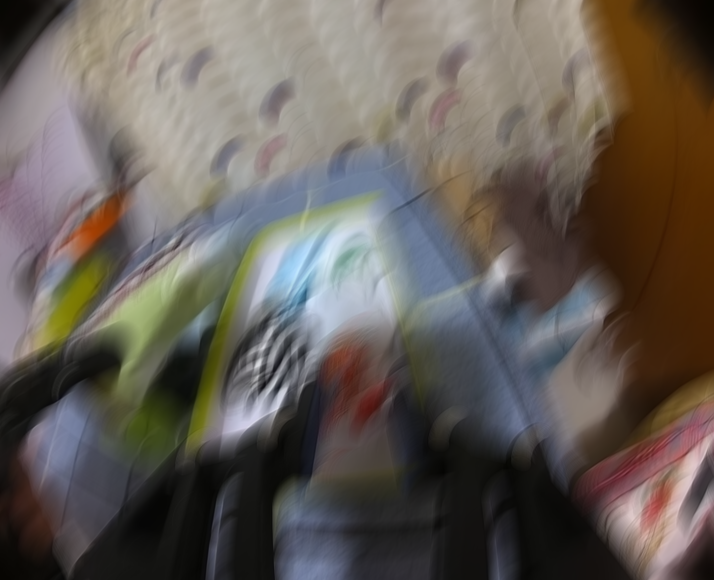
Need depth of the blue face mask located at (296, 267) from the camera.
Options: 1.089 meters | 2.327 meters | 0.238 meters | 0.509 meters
0.238 meters
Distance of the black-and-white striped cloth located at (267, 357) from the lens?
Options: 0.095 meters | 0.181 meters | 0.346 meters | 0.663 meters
0.181 meters
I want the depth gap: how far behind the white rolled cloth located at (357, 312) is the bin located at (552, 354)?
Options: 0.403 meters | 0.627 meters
0.403 meters
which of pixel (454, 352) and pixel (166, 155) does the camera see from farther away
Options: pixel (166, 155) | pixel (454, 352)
pixel (166, 155)
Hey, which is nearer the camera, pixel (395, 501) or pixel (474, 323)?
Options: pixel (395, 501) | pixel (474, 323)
pixel (395, 501)
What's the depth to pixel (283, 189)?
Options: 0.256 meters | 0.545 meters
0.545 meters
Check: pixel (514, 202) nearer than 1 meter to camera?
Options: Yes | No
Yes
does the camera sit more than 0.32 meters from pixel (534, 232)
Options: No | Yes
Yes
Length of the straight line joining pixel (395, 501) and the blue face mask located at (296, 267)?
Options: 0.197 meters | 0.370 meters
0.197 meters
